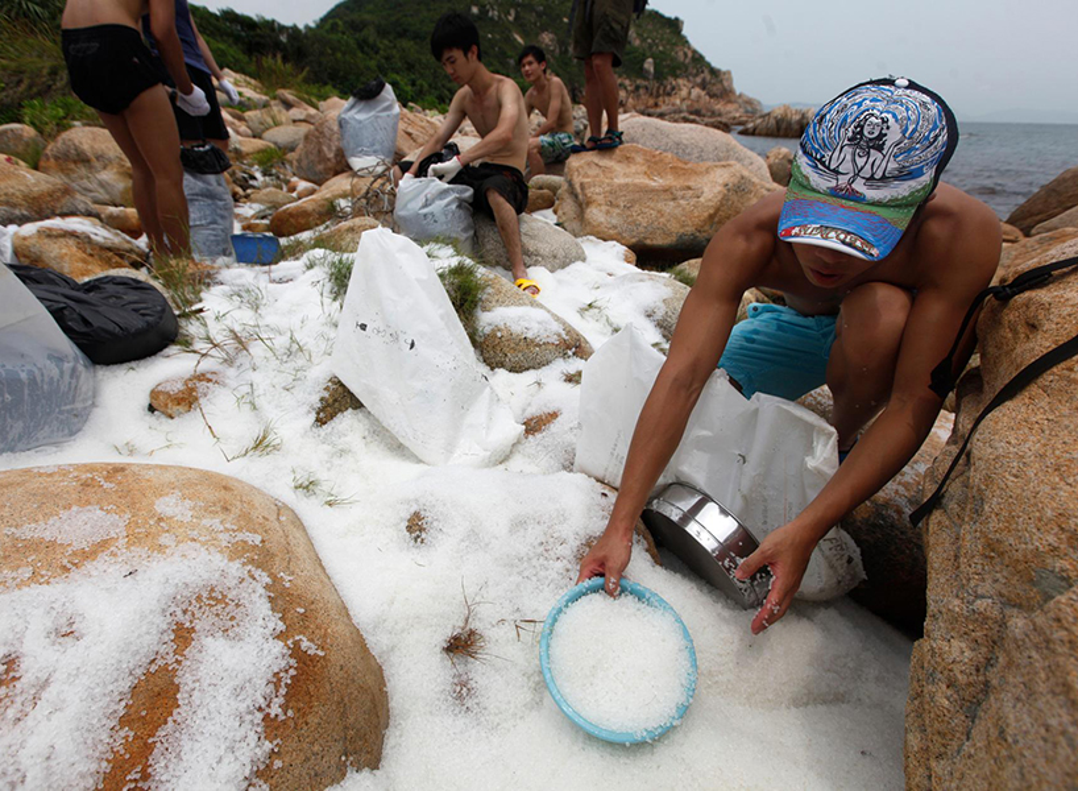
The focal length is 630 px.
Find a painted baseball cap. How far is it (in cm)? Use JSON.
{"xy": [867, 168], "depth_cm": 83.7}
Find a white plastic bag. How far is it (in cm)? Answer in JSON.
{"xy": [721, 451], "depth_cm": 108.5}
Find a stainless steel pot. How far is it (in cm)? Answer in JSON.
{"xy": [707, 541], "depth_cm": 97.6}
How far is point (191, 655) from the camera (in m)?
0.705
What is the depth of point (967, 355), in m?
0.933
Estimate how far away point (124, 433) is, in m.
1.140
